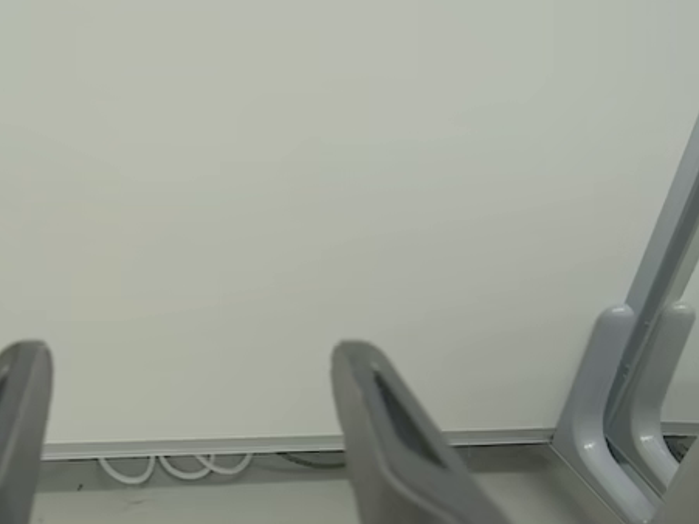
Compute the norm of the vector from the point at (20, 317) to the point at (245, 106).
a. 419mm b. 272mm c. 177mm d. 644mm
b
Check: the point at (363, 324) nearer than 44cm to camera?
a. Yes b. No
b
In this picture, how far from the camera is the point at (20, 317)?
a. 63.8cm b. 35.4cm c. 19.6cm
a
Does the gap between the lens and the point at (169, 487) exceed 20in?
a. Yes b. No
a
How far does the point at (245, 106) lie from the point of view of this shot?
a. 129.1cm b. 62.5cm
b
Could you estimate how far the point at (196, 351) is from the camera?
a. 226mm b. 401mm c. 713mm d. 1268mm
c
